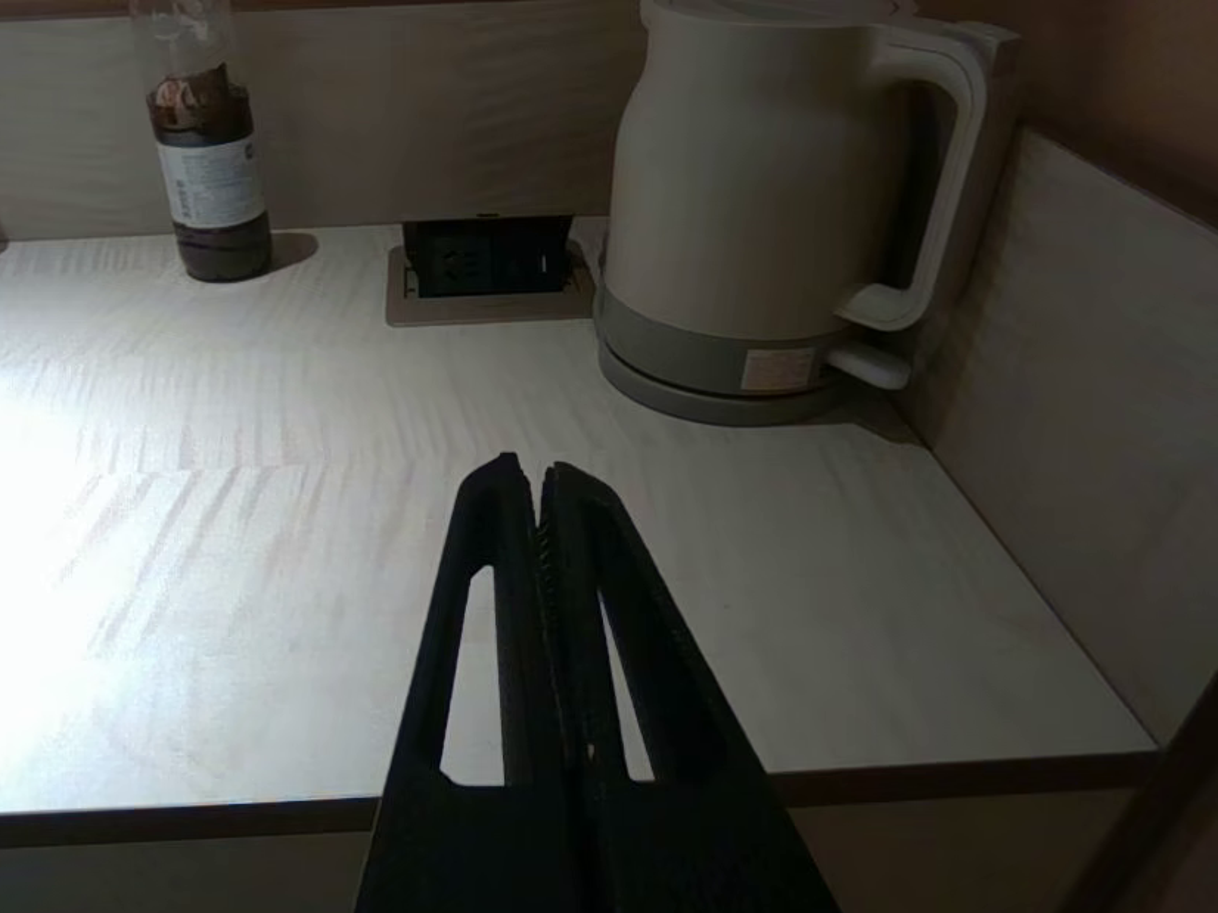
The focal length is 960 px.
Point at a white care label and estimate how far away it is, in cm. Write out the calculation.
Pixel: (211, 179)
Edge pixels: (167, 190), (256, 173)
Span in the image = √((256 − 167)² + (190 − 173)²) = 91 px
Real span ≈ 5.9 cm
Distance from the camera = focal length × real span ÷ span in the image = 960 × 5.9 ÷ 91 = 62.2 cm
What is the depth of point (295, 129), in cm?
68.3
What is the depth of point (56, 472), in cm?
47.7
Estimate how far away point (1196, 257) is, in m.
0.300
